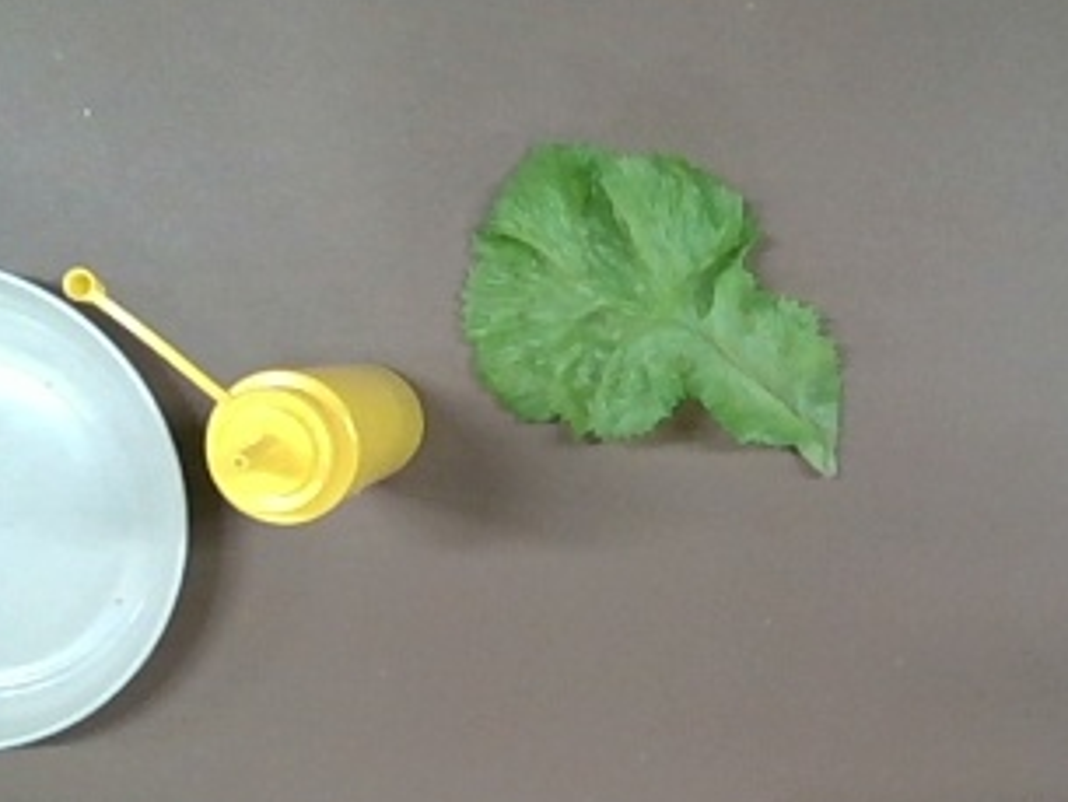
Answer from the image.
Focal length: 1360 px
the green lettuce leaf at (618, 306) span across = 142 millimetres
